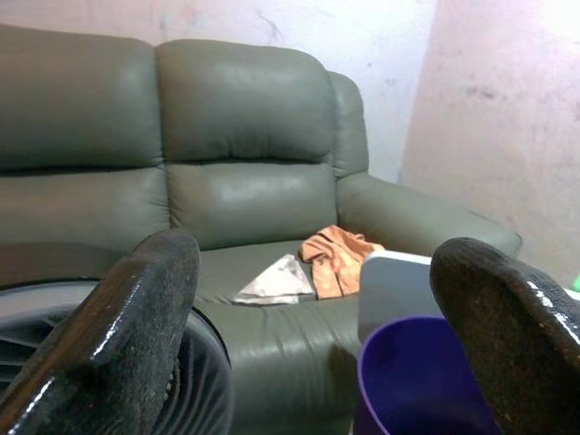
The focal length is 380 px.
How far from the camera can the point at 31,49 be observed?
87.0 cm

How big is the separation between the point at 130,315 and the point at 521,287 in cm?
6.9

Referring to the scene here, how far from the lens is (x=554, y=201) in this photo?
1085mm

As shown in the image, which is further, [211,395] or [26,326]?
[211,395]

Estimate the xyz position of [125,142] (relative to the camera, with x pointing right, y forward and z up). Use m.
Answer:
(-0.409, 0.942, 0.186)

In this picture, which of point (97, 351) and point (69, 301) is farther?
point (69, 301)

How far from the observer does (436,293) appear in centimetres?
10.1

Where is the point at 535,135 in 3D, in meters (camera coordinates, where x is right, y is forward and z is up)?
(0.736, 1.129, 0.247)

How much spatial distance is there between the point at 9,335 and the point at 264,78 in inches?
38.35

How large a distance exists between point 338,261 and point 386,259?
320 millimetres

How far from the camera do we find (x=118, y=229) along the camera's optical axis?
36.42 inches

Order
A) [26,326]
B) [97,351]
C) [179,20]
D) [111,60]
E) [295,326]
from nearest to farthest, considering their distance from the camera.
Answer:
[97,351]
[26,326]
[295,326]
[111,60]
[179,20]

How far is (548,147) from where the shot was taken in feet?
3.587

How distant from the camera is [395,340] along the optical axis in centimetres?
55.0

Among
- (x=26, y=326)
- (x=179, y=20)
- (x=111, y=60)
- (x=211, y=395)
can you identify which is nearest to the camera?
(x=26, y=326)

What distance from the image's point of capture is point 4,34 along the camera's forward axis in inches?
34.15

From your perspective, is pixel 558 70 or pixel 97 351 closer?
pixel 97 351

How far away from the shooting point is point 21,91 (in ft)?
2.780

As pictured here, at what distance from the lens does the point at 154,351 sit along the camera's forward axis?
0.072 metres

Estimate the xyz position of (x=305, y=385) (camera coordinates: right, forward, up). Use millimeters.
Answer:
(29, 703, -314)

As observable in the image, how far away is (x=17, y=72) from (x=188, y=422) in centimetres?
91.7

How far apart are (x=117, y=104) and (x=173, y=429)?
0.841 metres

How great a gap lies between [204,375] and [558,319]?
24.5 centimetres
